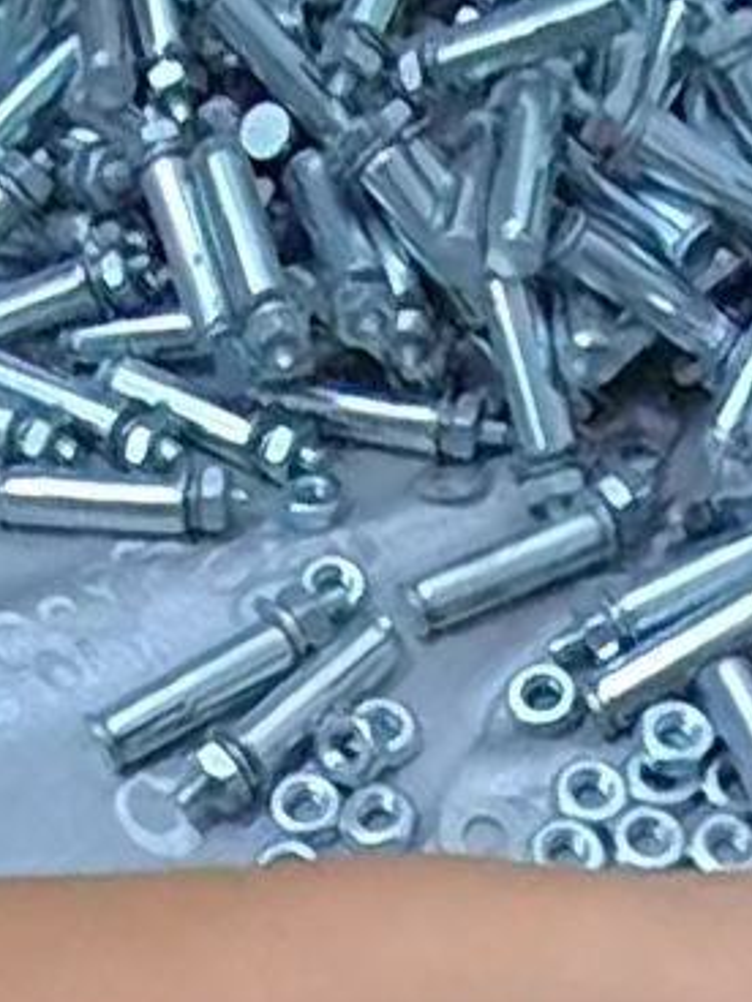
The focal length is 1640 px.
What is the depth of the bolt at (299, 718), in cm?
30.8
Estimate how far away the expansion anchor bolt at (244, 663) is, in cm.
31.6
